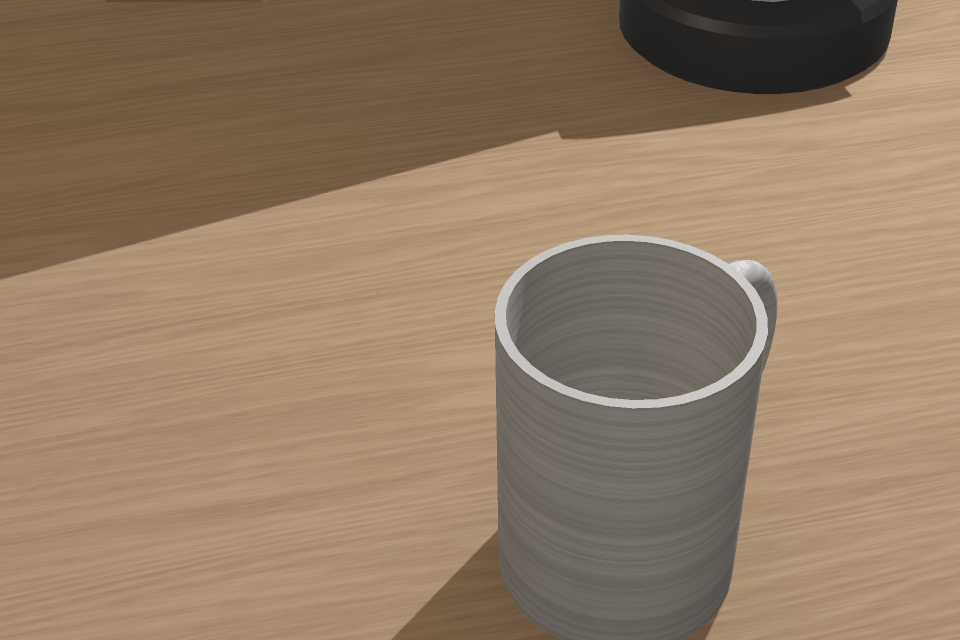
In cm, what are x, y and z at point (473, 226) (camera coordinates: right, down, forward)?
(-0.3, -3.8, 57.4)

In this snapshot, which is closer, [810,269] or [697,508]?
[697,508]

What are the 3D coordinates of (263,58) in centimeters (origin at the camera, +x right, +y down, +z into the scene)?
(-10.6, -12.8, 68.6)

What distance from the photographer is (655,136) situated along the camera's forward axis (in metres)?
0.624

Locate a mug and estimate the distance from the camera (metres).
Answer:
(624, 472), 0.361 metres

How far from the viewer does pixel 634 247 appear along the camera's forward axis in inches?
15.80

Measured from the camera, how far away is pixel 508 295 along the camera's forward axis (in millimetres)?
382

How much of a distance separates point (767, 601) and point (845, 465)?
0.066 m

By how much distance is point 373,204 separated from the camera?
0.588 metres

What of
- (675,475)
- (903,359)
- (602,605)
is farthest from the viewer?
(903,359)

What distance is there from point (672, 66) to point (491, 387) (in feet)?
0.756

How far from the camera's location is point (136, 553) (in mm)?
442

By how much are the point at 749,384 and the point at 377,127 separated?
0.315 m

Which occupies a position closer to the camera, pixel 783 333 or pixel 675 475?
pixel 675 475

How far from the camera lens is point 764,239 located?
22.19 inches

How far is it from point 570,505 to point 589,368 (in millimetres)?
66

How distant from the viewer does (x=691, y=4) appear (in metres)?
0.646

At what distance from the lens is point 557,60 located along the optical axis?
679 mm
